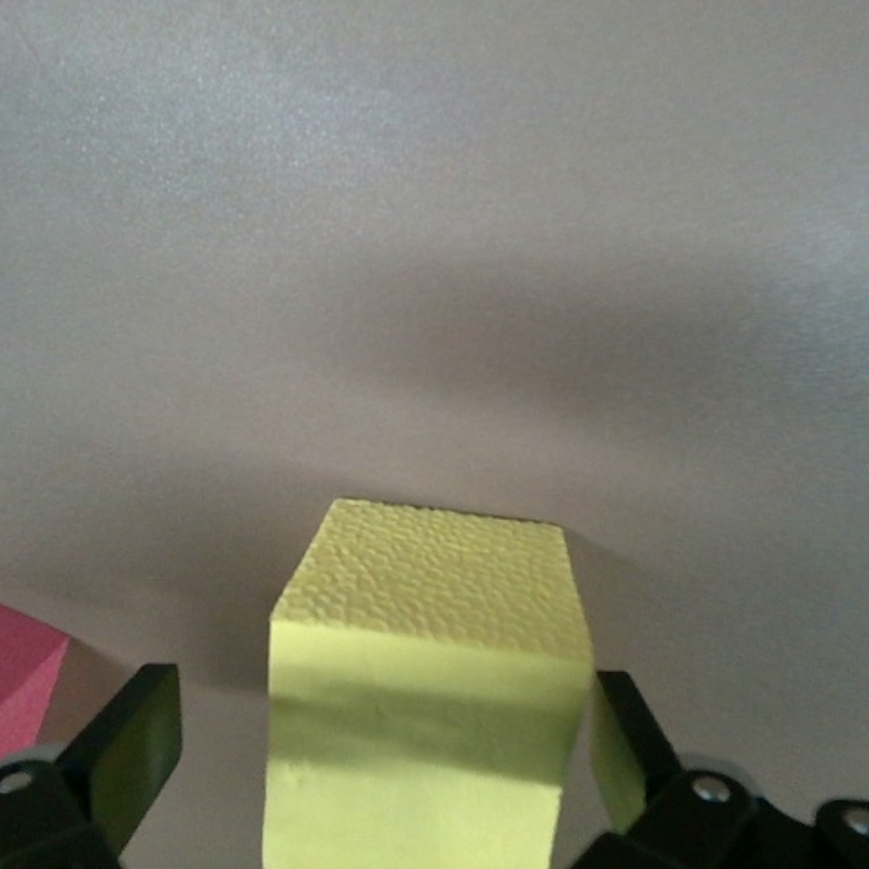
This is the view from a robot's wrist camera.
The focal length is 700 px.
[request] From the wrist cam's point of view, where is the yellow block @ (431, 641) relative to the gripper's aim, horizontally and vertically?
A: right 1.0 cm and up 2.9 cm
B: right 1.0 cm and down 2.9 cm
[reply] A
